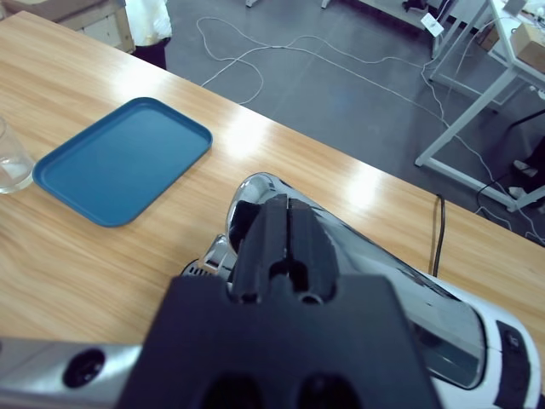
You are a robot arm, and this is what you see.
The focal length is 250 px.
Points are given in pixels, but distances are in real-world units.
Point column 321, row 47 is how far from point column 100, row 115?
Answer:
about 232 centimetres
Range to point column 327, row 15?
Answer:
about 257 centimetres
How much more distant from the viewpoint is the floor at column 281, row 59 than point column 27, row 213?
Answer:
about 167 centimetres
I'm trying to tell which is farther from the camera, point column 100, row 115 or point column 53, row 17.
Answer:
point column 53, row 17
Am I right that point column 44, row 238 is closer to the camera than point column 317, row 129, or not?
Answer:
yes
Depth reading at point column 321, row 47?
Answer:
about 222 centimetres
